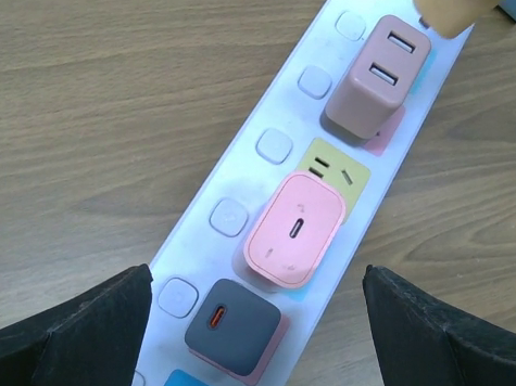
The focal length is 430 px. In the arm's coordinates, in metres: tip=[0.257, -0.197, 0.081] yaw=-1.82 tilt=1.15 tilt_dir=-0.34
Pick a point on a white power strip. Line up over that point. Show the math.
White power strip: pixel (267, 149)
Going straight down, the gripper lands at: (257, 274)
Error right in the image ≈ 0.010 m
Error up in the image ≈ 0.066 m
Image right, in the arm's axes = (cos(yaw), sin(yaw)) = (cos(-1.82), sin(-1.82)) = (-0.247, -0.969)
Image up, in the arm's axes = (-sin(yaw), cos(yaw)) = (0.969, -0.247)
Move = error right * image right + error up * image up = 0.010 * (-0.247, -0.969) + 0.066 * (0.969, -0.247) = (0.061, -0.026) m
Goal = tip + move = (0.257, -0.197) + (0.061, -0.026) = (0.318, -0.223) m
Length of the move = sqrt(0.061^2 + (-0.026)^2) = 0.066 m
Lined up before moving (within 0.02 m)? 0.066 >= 0.02, so no
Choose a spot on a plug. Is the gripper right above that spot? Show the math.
Plug: pixel (374, 87)
Going straight down, the gripper lands at: (257, 274)
Error right in the image ≈ 0.046 m
Error up in the image ≈ 0.075 m
Image right, in the arm's axes = (cos(yaw), sin(yaw)) = (cos(-1.82), sin(-1.82)) = (-0.247, -0.969)
Image up, in the arm's axes = (-sin(yaw), cos(yaw)) = (0.969, -0.247)
Move = error right * image right + error up * image up = 0.046 * (-0.247, -0.969) + 0.075 * (0.969, -0.247) = (0.061, -0.063) m
Goal = tip + move = (0.257, -0.197) + (0.061, -0.063) = (0.318, -0.260) m
Length of the move = sqrt(0.061^2 + (-0.063)^2) = 0.088 m
Lined up (within 0.02 m)? 0.088 >= 0.02, so no
